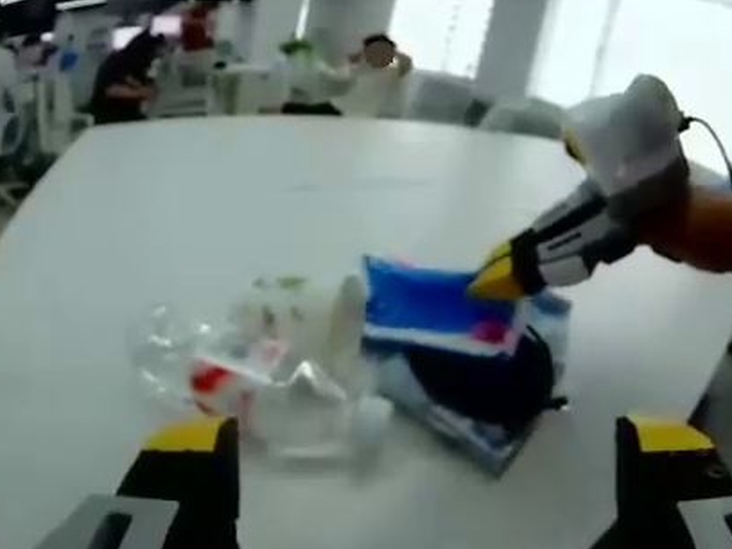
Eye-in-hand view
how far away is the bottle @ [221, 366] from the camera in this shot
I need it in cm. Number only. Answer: 19.8
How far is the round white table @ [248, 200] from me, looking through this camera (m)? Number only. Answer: 0.512
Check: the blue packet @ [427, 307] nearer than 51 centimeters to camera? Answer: Yes.
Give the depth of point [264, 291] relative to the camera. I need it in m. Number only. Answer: 0.257
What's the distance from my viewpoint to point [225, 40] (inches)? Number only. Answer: 185.1
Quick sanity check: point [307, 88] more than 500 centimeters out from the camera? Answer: No.
